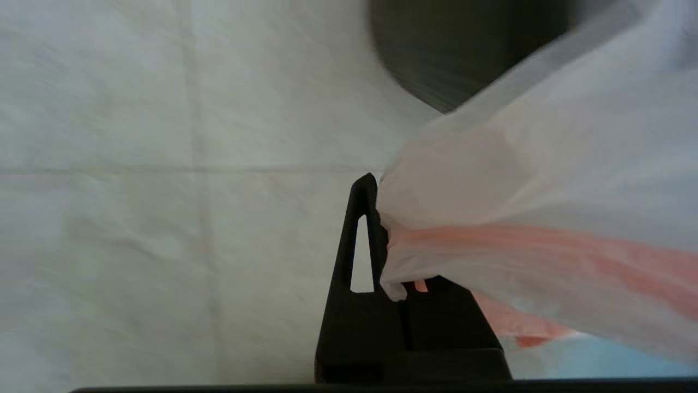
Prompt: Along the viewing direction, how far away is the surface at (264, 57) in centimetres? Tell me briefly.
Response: The camera is 31.4cm from the surface at (264, 57).

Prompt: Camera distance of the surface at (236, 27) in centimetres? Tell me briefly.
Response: The depth is 29.8cm.

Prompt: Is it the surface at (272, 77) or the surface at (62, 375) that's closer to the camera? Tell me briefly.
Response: The surface at (272, 77), it seems.

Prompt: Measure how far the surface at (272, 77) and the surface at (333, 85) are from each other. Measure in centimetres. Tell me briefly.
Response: They're about 5.7cm apart.

